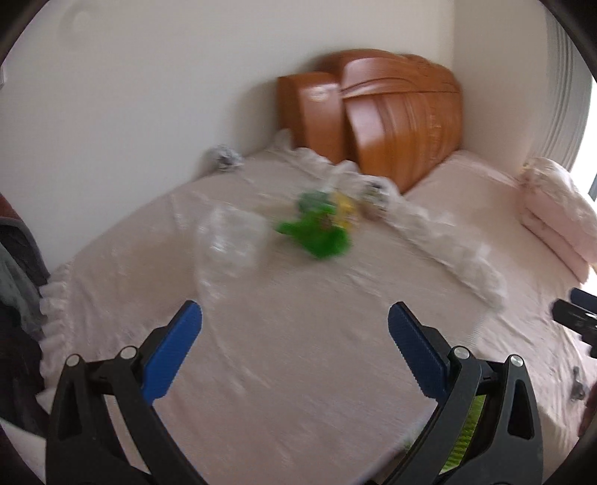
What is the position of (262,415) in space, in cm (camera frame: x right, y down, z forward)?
(-3.1, 17.1, 18.0)

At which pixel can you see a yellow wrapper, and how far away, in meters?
(345, 206), 0.322 meters

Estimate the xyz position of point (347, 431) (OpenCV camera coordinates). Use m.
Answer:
(0.052, 0.181, 0.162)

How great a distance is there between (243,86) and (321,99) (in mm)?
185

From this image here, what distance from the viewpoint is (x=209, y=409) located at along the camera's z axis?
0.597 feet

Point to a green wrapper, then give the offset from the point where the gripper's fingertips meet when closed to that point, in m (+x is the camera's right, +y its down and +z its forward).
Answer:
(317, 236), offset (0.030, -0.043, 0.159)

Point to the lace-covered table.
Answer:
(299,336)

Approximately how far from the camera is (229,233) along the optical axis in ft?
0.922

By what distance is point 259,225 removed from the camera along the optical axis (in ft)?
0.967

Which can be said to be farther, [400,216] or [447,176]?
[447,176]

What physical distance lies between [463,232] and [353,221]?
0.634ft

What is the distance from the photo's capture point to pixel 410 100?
2.160ft

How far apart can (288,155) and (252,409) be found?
49.4 centimetres

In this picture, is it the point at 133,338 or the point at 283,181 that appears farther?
the point at 283,181

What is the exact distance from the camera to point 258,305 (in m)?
0.269

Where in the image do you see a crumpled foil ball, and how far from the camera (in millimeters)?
(224, 158), 478 millimeters

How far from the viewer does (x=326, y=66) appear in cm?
47.5

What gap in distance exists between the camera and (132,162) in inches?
14.85

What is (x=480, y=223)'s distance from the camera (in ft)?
2.462

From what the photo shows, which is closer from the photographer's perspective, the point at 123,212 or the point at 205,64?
the point at 205,64

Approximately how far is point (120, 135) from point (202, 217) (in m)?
0.261

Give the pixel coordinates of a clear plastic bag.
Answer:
(233, 242)
